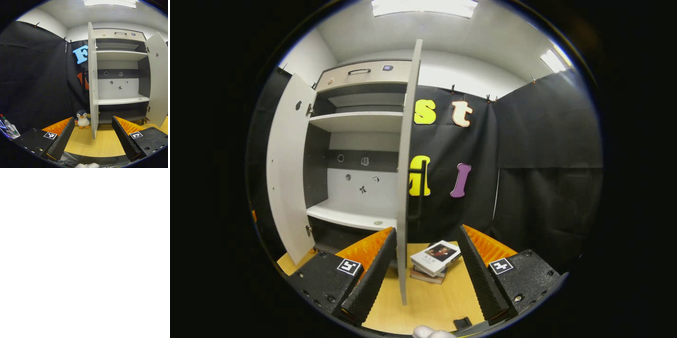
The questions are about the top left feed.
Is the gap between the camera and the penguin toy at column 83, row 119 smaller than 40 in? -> Yep.
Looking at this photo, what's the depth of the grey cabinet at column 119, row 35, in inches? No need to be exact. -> 18 in.
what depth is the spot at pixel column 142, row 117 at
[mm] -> 467 mm.
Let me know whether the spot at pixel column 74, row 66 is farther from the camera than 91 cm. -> Yep.
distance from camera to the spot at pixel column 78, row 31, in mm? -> 1404 mm.
